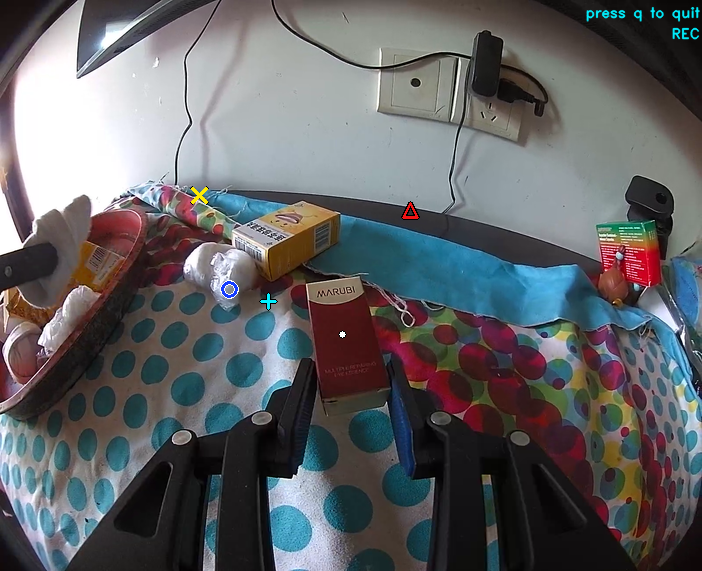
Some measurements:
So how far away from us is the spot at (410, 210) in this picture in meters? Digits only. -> 0.323
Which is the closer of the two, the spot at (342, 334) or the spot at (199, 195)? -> spot at (342, 334)
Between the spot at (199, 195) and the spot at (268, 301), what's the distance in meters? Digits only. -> 0.221
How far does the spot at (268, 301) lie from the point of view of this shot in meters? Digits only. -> 0.192
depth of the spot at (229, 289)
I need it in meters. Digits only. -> 0.176
